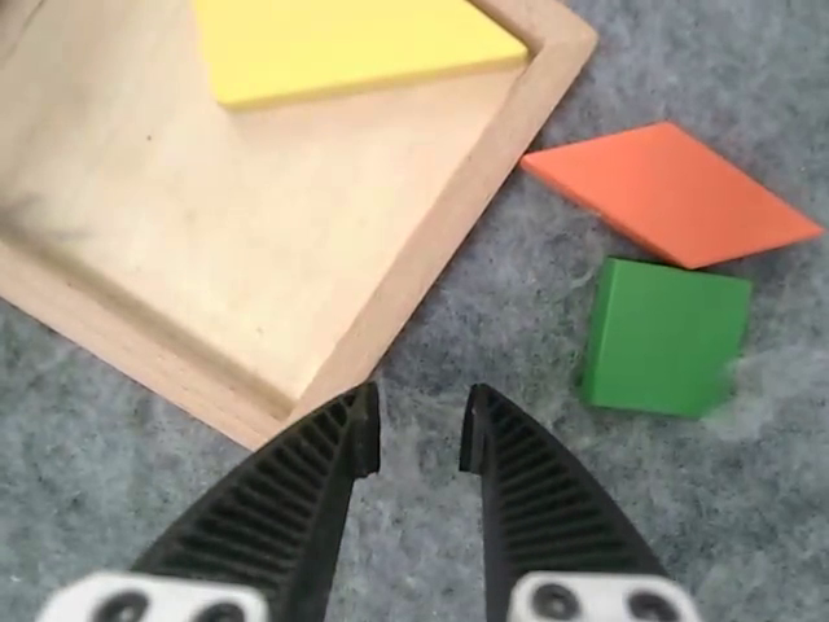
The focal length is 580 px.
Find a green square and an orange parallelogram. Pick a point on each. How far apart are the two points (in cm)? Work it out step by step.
Green square: at (666, 333), depth ~ 14.0 cm
Orange parallelogram: at (666, 195), depth ~ 13.6 cm
Gap in the image plane ~ 3.2 cm
Depth gap = 14.0 - 13.6 = 0.4 cm
Straight-line distance = sqrt(gap in the image plane**2 + depth gap**2) = sqrt(3.2**2 + 0.4**2) = 3.2 cm
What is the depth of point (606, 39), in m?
0.140
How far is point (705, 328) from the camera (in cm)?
14.0
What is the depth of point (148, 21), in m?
0.130
